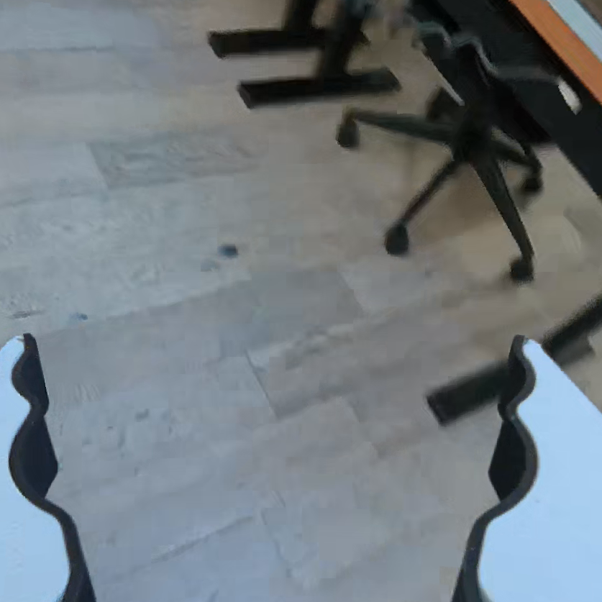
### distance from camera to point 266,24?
2.02 meters.

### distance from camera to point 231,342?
1.29 meters.

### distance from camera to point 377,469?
1.23 meters.

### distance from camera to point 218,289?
1.36 meters.

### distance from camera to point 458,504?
1.24 meters.

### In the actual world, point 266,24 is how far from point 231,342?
1.21 meters.

